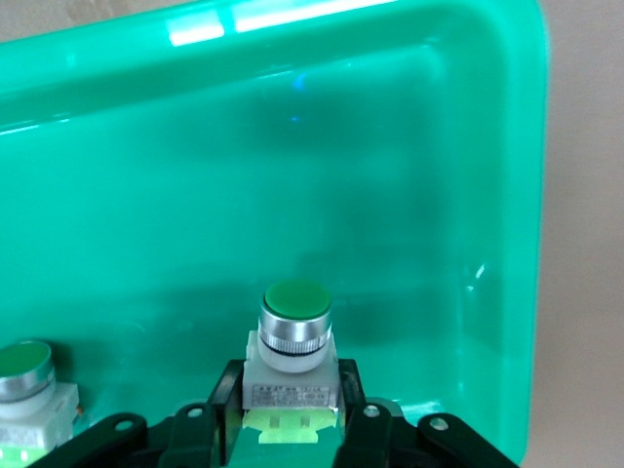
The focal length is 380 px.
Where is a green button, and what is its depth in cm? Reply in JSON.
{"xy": [295, 299], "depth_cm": 14.0}
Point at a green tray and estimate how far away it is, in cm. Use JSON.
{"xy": [202, 153], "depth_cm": 16.3}
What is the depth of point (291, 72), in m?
0.151
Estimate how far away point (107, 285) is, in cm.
18.8
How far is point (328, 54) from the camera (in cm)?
14.4
